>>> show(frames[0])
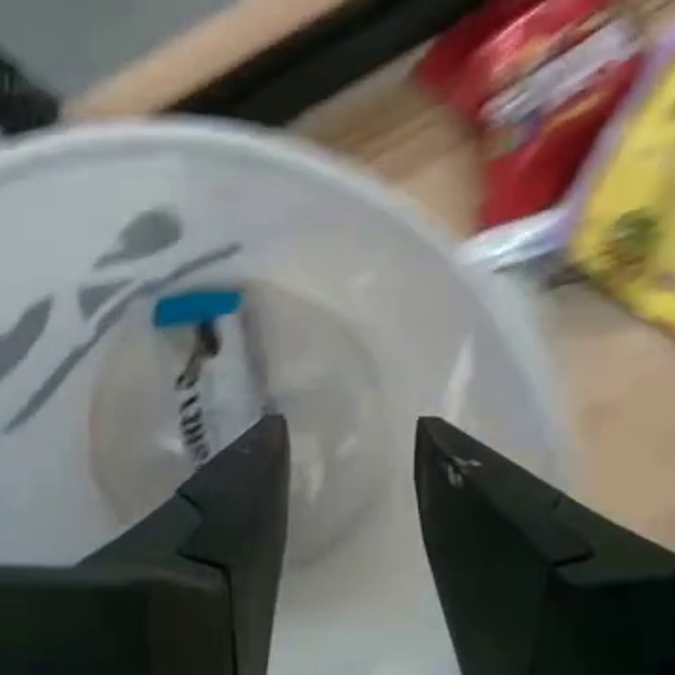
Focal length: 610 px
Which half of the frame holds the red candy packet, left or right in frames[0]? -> right
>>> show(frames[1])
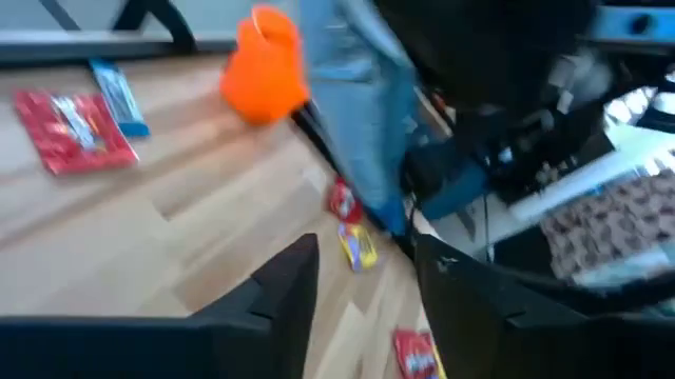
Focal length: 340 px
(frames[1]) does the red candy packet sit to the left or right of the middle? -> left
